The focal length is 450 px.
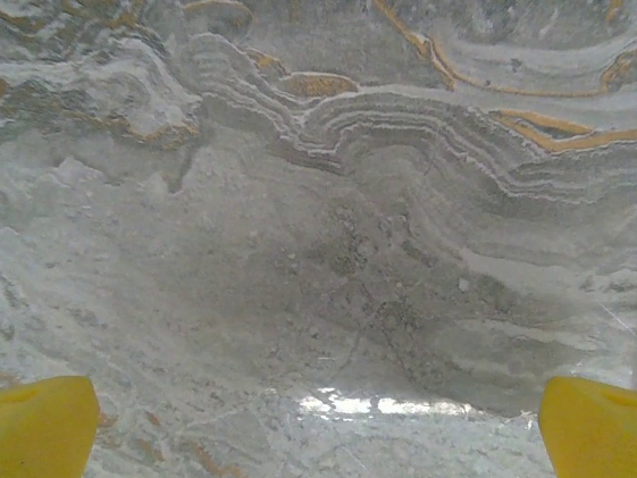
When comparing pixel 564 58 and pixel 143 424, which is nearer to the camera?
pixel 564 58

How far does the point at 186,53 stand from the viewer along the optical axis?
0.337 ft

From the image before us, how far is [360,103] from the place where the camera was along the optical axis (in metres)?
0.101

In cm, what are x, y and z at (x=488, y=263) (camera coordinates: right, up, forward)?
(4.0, -0.6, 10.4)

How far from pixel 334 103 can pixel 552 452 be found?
0.087m

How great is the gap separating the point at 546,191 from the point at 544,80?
0.95 inches

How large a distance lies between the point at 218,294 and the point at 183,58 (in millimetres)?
57

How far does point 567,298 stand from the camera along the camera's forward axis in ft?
0.340

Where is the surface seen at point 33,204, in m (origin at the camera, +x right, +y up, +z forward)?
(-0.074, 0.009, 0.113)

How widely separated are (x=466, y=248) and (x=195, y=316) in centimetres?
6.9

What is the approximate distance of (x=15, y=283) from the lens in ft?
0.384

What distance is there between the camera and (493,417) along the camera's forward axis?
11.0 cm

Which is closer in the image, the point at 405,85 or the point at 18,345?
the point at 405,85

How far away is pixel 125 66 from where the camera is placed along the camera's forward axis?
0.343 ft

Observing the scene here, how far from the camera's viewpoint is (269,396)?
115mm

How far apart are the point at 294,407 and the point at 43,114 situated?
9.7cm

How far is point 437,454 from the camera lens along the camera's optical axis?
11.3cm

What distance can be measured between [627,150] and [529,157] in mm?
20

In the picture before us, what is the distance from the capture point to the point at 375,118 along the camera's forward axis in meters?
0.101

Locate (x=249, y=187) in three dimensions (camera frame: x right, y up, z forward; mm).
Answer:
(-17, 12, 107)
